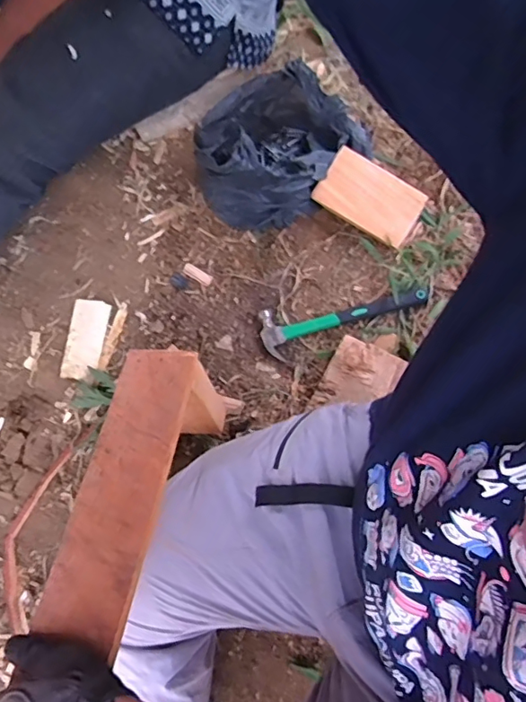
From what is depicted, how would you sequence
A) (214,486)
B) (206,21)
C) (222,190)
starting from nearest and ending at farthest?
(214,486) < (206,21) < (222,190)

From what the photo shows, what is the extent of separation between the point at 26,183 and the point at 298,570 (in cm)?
60.4

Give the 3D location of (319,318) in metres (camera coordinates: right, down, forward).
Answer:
(0.089, -0.052, 0.837)

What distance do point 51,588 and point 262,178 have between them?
0.585m

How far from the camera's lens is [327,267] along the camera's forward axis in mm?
848

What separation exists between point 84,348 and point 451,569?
65.7 centimetres

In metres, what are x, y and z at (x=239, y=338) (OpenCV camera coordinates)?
(-0.038, -0.019, 0.846)

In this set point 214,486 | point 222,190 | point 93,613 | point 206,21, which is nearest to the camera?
point 93,613

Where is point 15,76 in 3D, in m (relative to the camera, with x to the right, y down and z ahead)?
(-0.322, -0.357, 0.685)

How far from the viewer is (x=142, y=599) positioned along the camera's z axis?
2.001 ft

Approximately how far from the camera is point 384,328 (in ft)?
2.702

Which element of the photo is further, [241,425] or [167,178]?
[167,178]

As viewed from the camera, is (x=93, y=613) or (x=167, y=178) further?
(x=167, y=178)

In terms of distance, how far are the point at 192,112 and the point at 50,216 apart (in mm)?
306

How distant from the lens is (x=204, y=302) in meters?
0.845

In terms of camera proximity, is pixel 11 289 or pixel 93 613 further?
pixel 11 289

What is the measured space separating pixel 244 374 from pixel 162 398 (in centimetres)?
21.7

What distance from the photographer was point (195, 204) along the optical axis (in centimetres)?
87.4

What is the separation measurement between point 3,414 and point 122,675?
42.0 cm

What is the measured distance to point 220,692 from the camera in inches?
31.79

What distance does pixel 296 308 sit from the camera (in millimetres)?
846

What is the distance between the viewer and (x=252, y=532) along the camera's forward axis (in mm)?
589

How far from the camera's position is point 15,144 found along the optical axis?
668 mm
